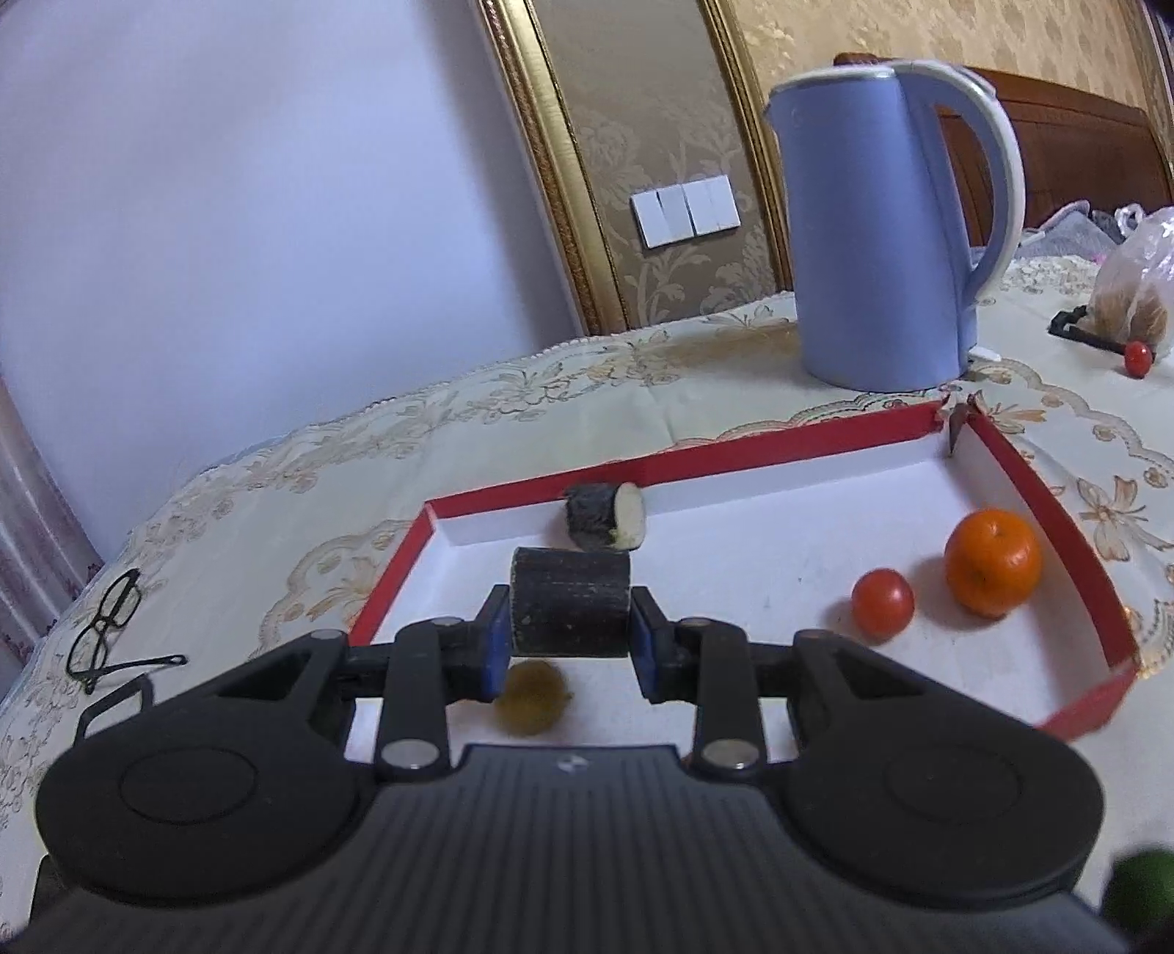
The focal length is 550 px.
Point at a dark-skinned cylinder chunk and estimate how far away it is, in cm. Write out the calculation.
Location: (571, 595)
Edges: (569, 657), (570, 550)
Size in the image = √((570 - 569)² + (657 - 550)²) = 107 px
True size ≈ 2.9 cm
Distance from the camera = focal length · true size / size in the image = 550 · 2.9 / 107 = 14.9 cm
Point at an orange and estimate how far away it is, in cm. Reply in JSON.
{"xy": [993, 562], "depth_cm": 15.9}
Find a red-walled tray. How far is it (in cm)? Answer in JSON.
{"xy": [771, 448], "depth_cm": 27.8}
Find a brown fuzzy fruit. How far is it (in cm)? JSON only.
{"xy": [533, 698], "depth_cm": 19.4}
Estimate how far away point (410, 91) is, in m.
0.727
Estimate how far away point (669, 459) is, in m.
0.292
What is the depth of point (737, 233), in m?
0.839
